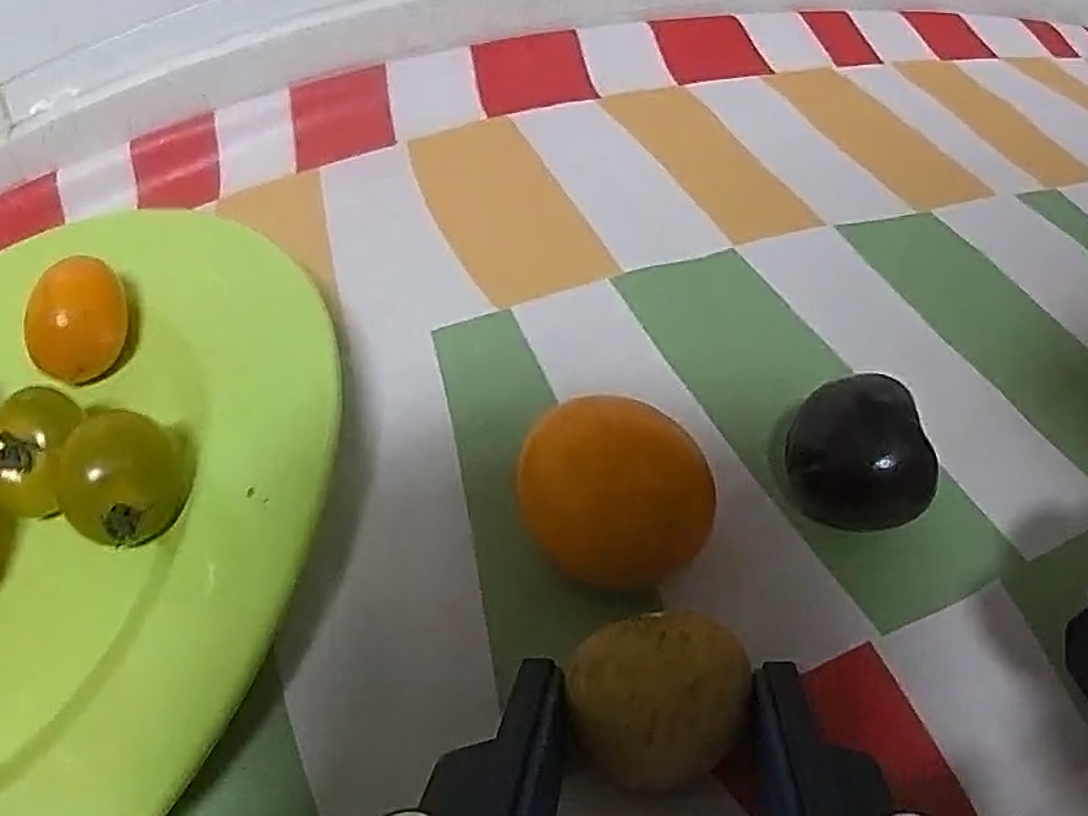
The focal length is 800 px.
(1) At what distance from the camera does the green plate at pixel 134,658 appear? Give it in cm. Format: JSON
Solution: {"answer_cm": 11.7}
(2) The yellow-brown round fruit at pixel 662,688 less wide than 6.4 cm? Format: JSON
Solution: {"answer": true}
